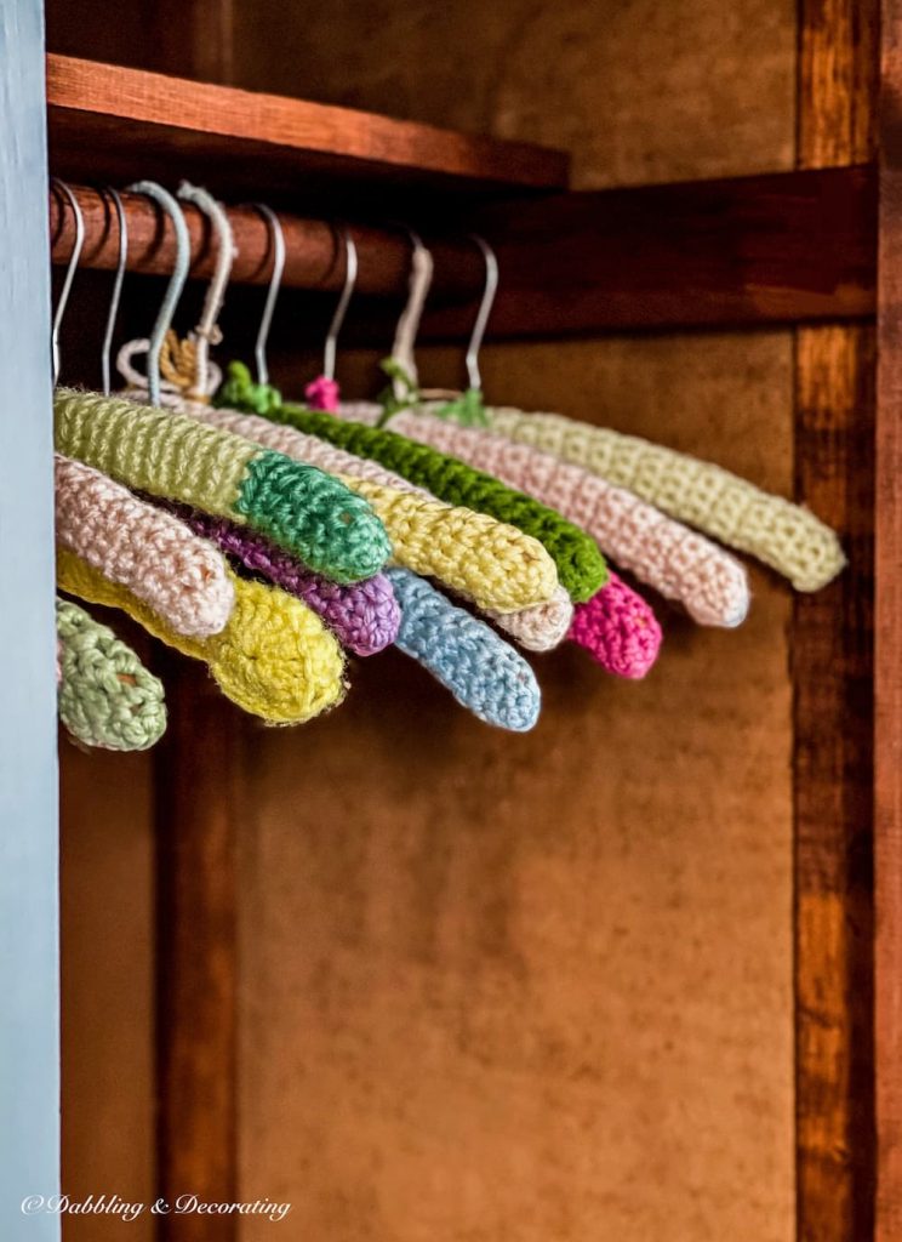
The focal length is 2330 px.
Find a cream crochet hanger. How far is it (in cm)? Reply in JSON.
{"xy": [671, 484], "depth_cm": 117.0}
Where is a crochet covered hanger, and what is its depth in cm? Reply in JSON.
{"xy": [233, 650], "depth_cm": 98.1}
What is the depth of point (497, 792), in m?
1.338
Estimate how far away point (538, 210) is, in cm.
125.4
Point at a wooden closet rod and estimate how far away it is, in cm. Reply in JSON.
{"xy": [255, 249], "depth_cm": 113.3}
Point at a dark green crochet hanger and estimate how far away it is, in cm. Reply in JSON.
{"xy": [437, 466], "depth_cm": 108.4}
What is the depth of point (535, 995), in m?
1.333
